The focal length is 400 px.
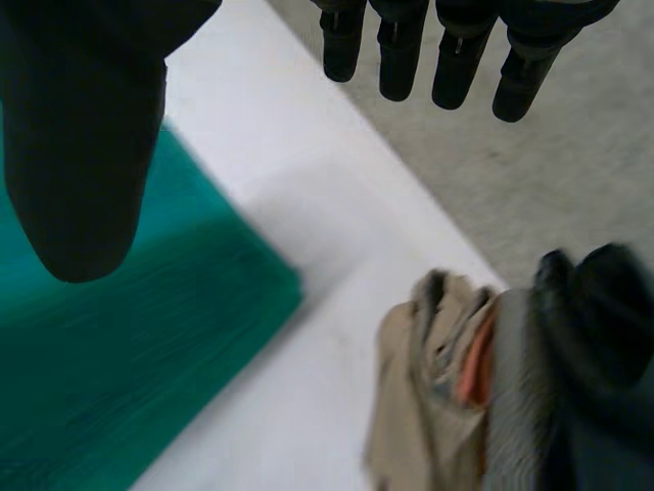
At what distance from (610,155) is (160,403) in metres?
0.58

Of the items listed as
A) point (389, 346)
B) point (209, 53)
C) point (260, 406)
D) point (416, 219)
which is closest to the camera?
point (260, 406)

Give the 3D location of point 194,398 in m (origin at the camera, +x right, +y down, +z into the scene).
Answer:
(-0.060, 0.073, 0.187)

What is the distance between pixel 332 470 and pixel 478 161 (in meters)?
0.49

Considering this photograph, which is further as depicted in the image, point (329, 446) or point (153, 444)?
point (329, 446)

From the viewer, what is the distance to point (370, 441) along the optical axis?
245mm

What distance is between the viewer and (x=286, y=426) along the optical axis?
21.3 cm

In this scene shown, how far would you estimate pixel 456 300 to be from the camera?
0.33 meters

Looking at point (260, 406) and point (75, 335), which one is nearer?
point (75, 335)

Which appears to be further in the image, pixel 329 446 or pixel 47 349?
pixel 329 446

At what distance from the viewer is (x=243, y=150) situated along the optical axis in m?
0.33

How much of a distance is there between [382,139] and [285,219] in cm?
32.4

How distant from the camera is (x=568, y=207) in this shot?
0.55 metres

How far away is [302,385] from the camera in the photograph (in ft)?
0.77

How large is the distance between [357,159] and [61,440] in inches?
15.67

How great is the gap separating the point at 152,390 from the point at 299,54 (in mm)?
505

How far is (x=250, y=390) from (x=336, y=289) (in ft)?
0.38

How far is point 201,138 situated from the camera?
0.992ft

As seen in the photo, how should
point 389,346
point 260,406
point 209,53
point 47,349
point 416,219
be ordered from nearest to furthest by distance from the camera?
1. point 47,349
2. point 260,406
3. point 389,346
4. point 209,53
5. point 416,219

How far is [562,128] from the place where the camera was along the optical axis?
20.49 inches

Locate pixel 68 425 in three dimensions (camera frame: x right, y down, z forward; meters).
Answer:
(-0.096, 0.069, 0.151)

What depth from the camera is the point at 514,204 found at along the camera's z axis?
22.77 inches

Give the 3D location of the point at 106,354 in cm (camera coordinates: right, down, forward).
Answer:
(-9.3, 4.8, 17.1)
